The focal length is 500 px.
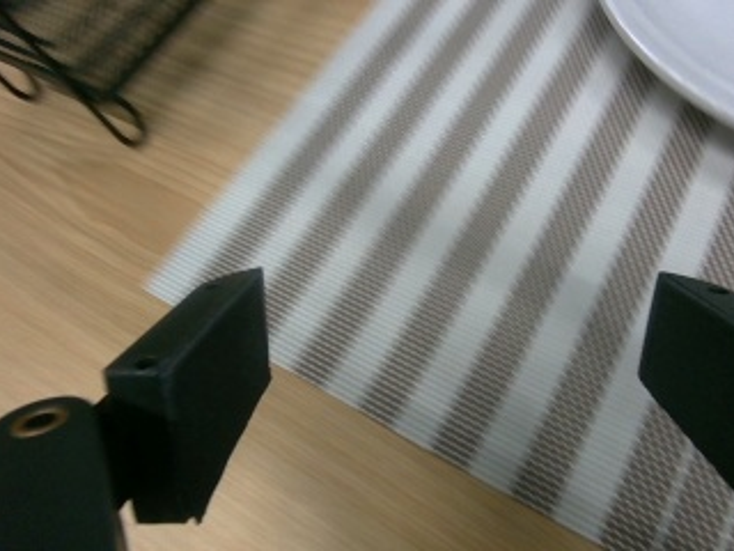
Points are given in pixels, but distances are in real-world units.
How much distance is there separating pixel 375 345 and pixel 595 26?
14.9 centimetres

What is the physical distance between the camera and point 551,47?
0.184 metres

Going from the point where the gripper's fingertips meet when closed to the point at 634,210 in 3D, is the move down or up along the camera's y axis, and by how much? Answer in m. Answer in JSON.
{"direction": "up", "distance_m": 0.029}

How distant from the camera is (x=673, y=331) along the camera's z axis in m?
0.086

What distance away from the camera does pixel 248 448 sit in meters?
0.141

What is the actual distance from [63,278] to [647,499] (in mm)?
192

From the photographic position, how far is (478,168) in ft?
0.547

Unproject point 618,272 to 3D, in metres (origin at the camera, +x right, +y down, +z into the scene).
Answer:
(0.075, -0.001, 0.143)

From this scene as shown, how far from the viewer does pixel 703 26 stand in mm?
171

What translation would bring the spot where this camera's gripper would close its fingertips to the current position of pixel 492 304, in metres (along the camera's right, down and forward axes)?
(0.020, 0.000, 0.035)

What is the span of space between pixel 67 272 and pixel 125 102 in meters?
0.064

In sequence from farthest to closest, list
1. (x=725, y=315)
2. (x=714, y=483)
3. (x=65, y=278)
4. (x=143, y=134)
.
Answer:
(x=143, y=134) > (x=65, y=278) > (x=714, y=483) > (x=725, y=315)

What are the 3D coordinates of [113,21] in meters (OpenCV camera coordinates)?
(-0.112, -0.113, 0.229)

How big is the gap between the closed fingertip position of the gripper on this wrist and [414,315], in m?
0.038

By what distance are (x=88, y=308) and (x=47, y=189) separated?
0.194 feet

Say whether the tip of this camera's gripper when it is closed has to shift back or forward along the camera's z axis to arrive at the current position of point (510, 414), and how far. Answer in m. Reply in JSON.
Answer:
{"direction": "forward", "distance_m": 0.020}

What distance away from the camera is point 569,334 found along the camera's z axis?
13.8 cm

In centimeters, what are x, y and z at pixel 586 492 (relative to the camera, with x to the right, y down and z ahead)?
(5.5, 5.4, 12.0)

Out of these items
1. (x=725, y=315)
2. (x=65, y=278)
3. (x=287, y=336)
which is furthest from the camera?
(x=65, y=278)

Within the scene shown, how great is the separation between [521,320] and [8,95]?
234mm

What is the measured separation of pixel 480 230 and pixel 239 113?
10.6cm

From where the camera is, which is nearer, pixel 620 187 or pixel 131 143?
pixel 620 187

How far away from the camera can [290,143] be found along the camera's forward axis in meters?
0.186

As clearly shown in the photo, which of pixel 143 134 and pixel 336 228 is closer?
pixel 336 228

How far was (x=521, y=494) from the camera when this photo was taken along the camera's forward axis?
123 millimetres

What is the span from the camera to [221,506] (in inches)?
5.38
